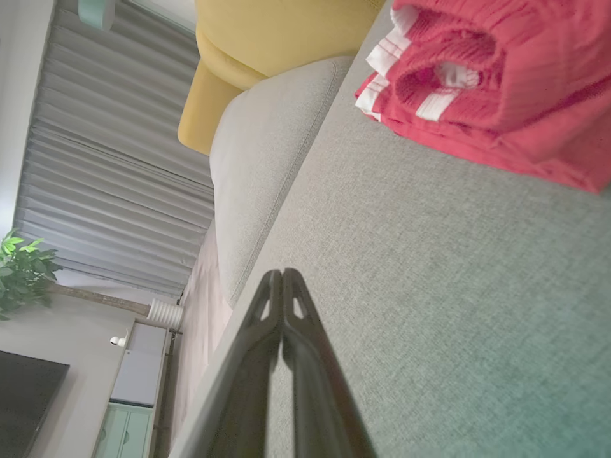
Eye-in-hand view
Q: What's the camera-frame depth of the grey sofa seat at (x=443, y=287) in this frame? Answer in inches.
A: 5.9 in
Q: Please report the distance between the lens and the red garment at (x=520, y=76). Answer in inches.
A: 3.9 in
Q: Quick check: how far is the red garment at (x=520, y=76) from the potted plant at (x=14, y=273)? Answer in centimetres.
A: 372.1 cm
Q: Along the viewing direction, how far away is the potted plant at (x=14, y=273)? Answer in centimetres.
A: 258.5 cm
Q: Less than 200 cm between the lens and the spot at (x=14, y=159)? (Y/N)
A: N
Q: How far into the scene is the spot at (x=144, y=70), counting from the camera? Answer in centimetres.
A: 307.4 cm
